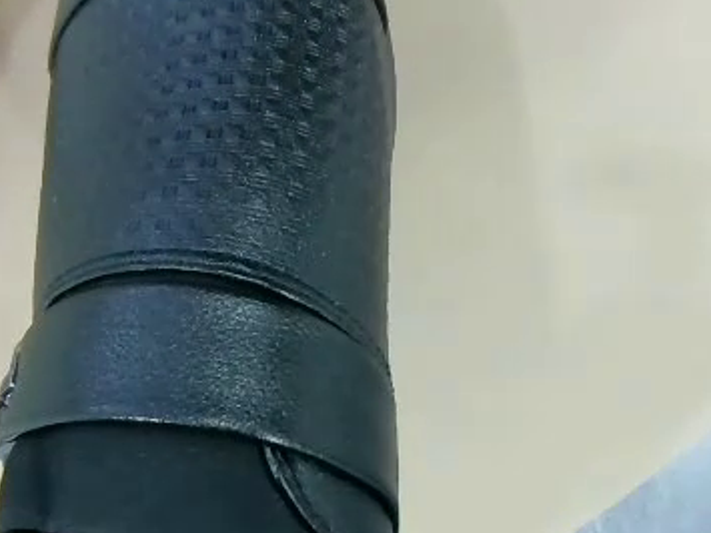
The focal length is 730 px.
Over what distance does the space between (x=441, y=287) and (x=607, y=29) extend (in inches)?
5.51

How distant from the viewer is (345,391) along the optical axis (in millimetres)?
106

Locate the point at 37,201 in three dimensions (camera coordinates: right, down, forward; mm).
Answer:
(-163, -37, 351)

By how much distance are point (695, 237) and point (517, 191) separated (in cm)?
8.6

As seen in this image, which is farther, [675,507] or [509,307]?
[675,507]

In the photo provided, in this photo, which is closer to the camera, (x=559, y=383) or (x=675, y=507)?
(x=559, y=383)

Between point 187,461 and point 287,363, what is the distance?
20 mm

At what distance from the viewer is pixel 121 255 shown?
104 mm

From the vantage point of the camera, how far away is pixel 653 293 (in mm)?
319

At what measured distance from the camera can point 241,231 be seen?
0.106 metres

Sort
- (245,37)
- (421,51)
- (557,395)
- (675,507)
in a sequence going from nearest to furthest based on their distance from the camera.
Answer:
(245,37), (421,51), (557,395), (675,507)

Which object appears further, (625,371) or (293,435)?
(625,371)

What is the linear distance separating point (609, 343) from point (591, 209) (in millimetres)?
65

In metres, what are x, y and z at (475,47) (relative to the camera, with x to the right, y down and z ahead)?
(0.051, -0.096, 0.305)

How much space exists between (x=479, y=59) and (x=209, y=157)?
0.735ft

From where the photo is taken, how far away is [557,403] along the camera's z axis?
0.339m

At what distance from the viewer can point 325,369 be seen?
4.14 inches

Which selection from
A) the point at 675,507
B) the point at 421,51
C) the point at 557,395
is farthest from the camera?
the point at 675,507

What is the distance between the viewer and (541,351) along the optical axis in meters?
0.334

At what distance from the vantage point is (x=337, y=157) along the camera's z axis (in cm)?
12.0

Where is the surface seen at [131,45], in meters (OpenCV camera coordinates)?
(-0.038, -0.038, 0.116)

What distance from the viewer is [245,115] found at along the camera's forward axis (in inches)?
4.42

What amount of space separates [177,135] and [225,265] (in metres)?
0.023
